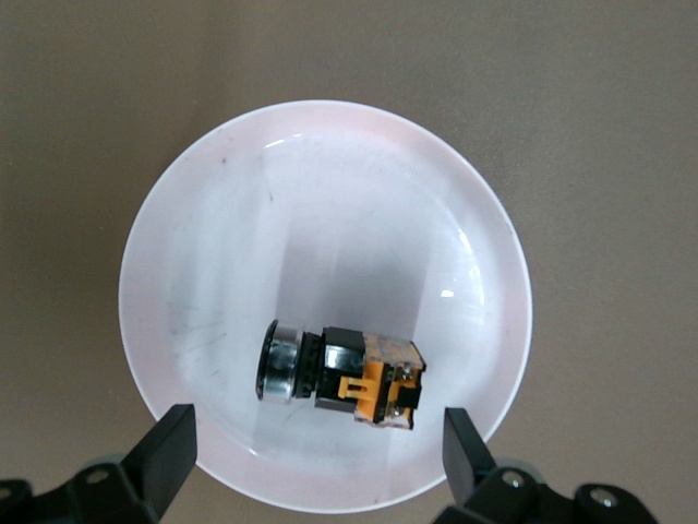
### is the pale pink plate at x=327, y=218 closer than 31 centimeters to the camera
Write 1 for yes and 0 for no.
1

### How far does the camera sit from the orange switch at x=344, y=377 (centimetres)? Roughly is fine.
~17 centimeters

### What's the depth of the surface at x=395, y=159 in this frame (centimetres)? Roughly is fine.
~19 centimeters

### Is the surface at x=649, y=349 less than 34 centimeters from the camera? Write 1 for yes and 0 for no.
1

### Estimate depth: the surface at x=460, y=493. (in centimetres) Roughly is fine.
~12 centimeters

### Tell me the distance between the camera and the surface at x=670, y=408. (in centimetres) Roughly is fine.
~19 centimeters

